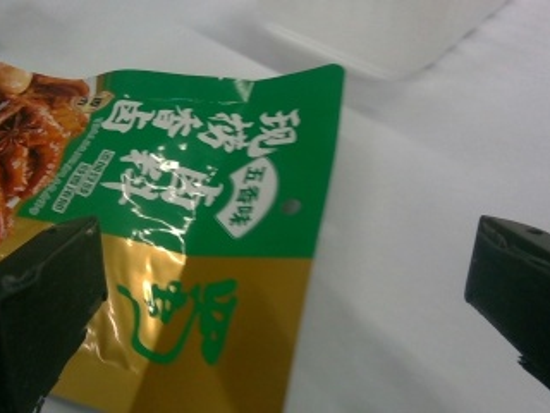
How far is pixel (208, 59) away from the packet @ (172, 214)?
approximately 14.0 cm
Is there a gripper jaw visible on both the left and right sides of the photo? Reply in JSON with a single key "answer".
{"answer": "yes"}
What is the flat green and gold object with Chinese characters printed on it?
It is a packet of food seasoning.
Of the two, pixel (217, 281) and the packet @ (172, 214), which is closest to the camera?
pixel (217, 281)
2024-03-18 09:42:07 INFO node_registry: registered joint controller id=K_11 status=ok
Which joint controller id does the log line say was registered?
The registered joint controller id is K_11.
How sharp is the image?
The image is somewhat soft and grainy, without crisp fine detail.
